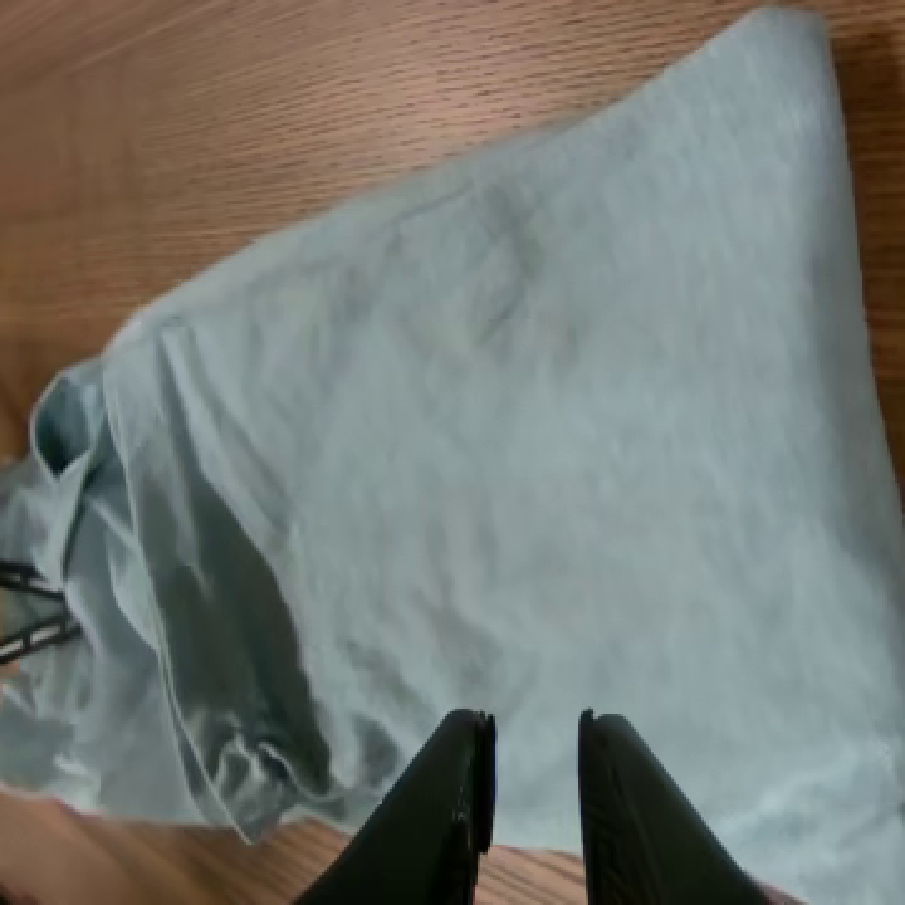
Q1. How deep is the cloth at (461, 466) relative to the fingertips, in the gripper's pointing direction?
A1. 0.127 m.

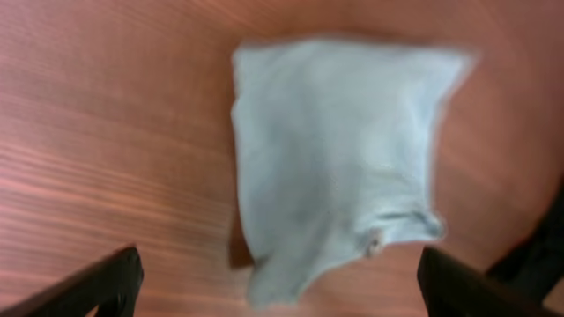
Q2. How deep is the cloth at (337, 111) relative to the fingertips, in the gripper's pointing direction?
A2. 0.180 m.

